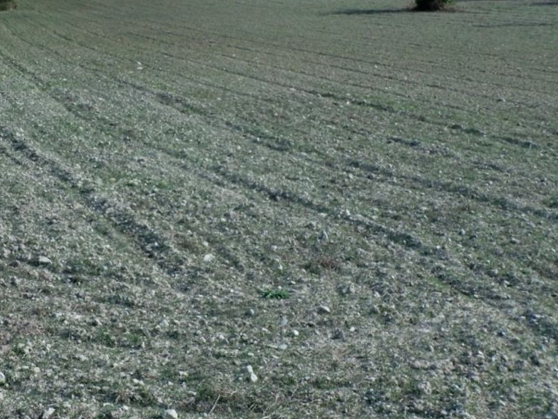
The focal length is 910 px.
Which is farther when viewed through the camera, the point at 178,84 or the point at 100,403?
the point at 178,84

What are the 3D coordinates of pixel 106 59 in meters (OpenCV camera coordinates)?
(-4.81, -4.18, 24.83)

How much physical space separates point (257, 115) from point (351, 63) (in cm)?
826

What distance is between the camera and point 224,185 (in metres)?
9.81

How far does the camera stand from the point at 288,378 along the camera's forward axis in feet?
17.1

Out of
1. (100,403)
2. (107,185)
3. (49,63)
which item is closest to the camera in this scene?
(100,403)

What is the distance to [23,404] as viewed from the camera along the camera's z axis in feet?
15.5

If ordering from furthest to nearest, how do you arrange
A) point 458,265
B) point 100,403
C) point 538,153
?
point 538,153 → point 458,265 → point 100,403

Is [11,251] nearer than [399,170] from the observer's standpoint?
Yes

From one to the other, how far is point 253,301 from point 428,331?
122cm

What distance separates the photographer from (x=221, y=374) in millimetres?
5237

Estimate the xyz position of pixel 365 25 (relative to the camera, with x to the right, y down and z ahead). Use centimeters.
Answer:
(335, -716, 3572)

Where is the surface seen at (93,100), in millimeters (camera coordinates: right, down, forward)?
(-3435, -2018, 16525)

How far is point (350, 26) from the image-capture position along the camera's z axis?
1397 inches

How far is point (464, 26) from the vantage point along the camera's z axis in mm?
33997

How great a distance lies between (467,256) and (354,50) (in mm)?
18734

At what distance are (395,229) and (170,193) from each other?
2452mm

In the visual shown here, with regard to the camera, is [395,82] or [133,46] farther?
[133,46]

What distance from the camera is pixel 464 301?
6.53 meters

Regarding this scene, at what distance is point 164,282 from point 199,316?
0.73 meters

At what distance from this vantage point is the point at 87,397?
4.86 m

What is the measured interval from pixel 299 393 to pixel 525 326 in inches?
72.0

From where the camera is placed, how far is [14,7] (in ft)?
195
